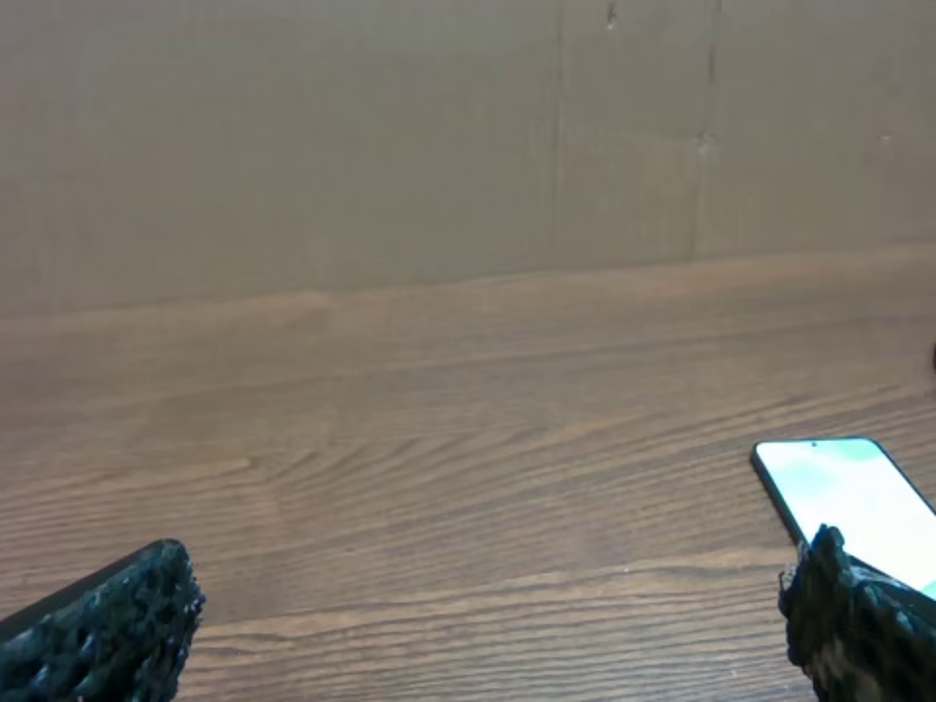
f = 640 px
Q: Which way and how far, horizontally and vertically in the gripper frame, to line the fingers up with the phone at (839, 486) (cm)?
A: 18.3 centimetres to the right, 14.5 centimetres down
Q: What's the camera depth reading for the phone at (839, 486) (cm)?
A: 34.4 centimetres
